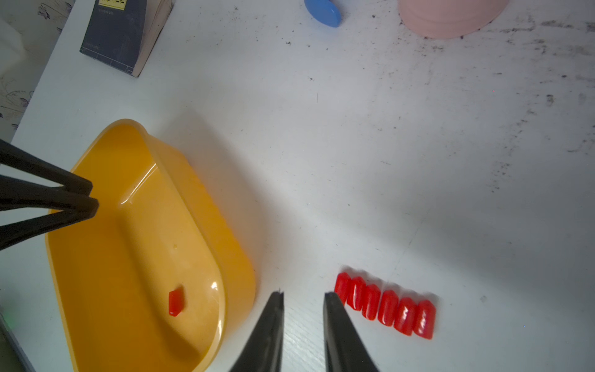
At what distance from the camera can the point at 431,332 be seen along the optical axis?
15.3 centimetres

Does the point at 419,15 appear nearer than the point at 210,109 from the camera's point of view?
Yes

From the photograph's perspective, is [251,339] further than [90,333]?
No

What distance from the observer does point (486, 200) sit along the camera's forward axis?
0.529 feet

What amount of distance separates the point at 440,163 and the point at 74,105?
0.57 meters

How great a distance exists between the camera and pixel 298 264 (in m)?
0.20

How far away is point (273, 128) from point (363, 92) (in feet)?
0.33

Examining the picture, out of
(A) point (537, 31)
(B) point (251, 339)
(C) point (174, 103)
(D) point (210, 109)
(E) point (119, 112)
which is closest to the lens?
(B) point (251, 339)

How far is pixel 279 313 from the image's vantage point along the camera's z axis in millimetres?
84

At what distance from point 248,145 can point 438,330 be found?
0.23 metres

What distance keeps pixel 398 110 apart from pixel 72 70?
584 millimetres

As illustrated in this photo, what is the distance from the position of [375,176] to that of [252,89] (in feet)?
0.56

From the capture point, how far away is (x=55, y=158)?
0.37 metres

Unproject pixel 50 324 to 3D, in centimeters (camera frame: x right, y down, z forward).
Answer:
(-35.0, 18.4, 29.5)

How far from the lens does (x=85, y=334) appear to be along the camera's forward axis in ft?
0.58

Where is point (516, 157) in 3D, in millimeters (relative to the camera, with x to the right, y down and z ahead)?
(167, -19, 160)

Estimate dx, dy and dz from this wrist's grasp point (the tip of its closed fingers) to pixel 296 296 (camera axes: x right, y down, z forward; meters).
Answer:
(-0.003, 0.046, 0.098)

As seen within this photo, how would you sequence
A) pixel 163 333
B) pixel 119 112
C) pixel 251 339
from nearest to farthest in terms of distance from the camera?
pixel 251 339 < pixel 163 333 < pixel 119 112

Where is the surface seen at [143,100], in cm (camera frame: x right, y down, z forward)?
(-23.6, -11.9, 31.6)

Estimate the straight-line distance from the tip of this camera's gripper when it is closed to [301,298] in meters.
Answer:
0.11

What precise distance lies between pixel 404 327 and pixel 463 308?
4.5cm

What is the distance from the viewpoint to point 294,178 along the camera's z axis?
0.703 ft

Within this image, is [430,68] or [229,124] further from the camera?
[229,124]

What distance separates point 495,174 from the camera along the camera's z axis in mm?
162

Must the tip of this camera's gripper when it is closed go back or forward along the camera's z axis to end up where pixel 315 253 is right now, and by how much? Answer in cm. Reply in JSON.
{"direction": "forward", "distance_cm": 9.9}

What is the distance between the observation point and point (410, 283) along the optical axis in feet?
0.55

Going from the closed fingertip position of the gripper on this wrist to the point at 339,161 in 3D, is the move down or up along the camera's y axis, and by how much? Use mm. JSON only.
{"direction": "up", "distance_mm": 72}
